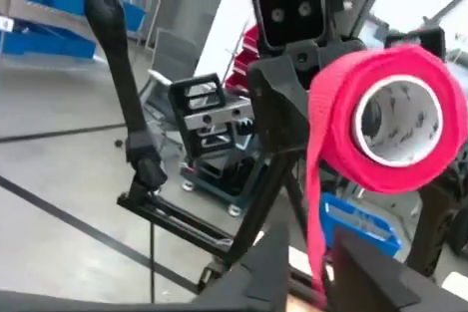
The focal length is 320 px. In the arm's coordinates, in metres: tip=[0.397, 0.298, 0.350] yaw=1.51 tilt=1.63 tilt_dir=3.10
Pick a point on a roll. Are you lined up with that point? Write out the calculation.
Roll: at (395, 80)
Spot straight below the gripper: (312, 235)
Error right in the picture: about 0.005 m
Error up in the picture: about 0.006 m
Picture right, in the arm's axes = (cos(yaw), sin(yaw)) = (cos(1.51), sin(1.51)) = (0.061, 0.998)
Picture up, in the arm's axes = (-sin(yaw), cos(yaw)) = (-0.998, 0.061)
Move = error right * picture right + error up * picture up = 0.005 * (0.061, 0.998) + 0.006 * (-0.998, 0.061) = (-0.006, 0.005) m
Goal = tip + move = (0.397, 0.298) + (-0.006, 0.005) = (0.391, 0.303) m
Length of the move = sqrt((-0.006)^2 + 0.005^2) = 0.008 m
Lined up (within 0.02 m)? 0.008 < 0.02, so yes
